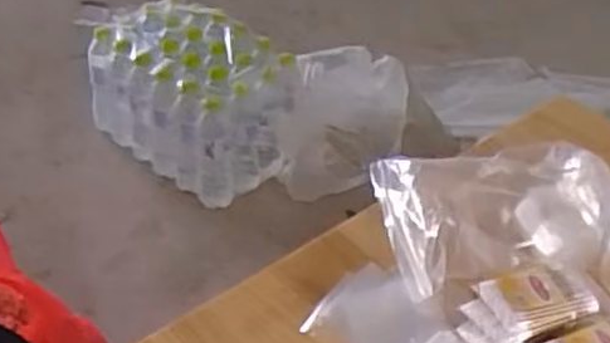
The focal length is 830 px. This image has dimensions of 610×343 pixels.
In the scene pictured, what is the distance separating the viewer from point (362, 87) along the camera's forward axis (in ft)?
5.288

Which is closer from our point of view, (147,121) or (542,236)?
(542,236)

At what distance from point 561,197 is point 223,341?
33.3 cm

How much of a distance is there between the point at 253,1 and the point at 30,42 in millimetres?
562

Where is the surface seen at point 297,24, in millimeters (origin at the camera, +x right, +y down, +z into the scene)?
(-19, -373, 2100)

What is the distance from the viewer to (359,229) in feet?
2.533

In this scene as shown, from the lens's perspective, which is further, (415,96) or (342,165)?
(415,96)

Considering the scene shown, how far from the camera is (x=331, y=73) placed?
159.8cm

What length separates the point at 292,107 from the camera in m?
1.561

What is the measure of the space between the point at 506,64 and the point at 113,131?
0.944 m

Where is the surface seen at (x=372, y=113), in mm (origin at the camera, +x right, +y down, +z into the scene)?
(135, -115, 1647)

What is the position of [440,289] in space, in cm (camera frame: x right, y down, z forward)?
(11.4, 9.9, 69.6)

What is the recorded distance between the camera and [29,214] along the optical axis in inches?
60.13

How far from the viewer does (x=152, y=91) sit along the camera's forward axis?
1542 mm

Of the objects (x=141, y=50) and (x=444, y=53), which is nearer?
(x=141, y=50)

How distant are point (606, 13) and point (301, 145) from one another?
1.018 m

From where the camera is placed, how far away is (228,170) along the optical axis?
5.196 feet

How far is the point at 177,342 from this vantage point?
26.69 inches

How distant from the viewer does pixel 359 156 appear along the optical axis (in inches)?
65.97

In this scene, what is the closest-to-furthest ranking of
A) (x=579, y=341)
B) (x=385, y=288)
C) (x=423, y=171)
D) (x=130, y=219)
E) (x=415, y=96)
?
(x=579, y=341)
(x=385, y=288)
(x=423, y=171)
(x=130, y=219)
(x=415, y=96)

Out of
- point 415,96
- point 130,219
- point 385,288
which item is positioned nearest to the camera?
point 385,288

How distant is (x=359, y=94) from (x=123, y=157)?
0.501 meters

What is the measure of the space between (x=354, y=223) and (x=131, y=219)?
847 mm
